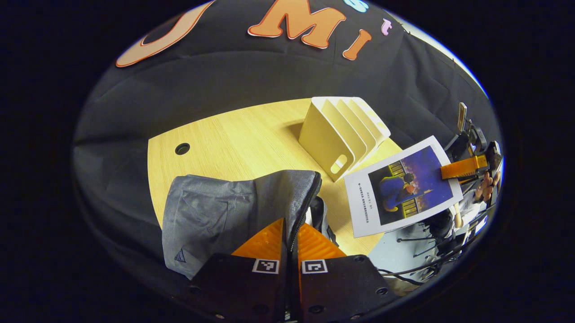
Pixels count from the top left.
Question: how far is it the worktop at x=233, y=134 to point x=261, y=163
[inches]
Answer: about 6.9 inches

Question: If I'm looking through this camera, how far away is the worktop at x=233, y=134? [inches]
Answer: about 19.2 inches

Question: Tell me the distance from the viewpoint to point x=236, y=267. [inches]
Answer: about 2.2 inches

Question: Measure how far point x=176, y=125 and point x=236, y=267 are from each other. [inches]
Answer: about 23.9 inches

Question: Determine whether point x=261, y=163 is positioned at a distance of less than 38 inches from the camera.
Answer: yes

Question: Depth of point x=337, y=162 from the viewer? [inches]
Answer: about 17.6 inches

Question: Work out how far point x=176, y=125 is from the camera's viewpoint. [inches]
Answer: about 17.0 inches

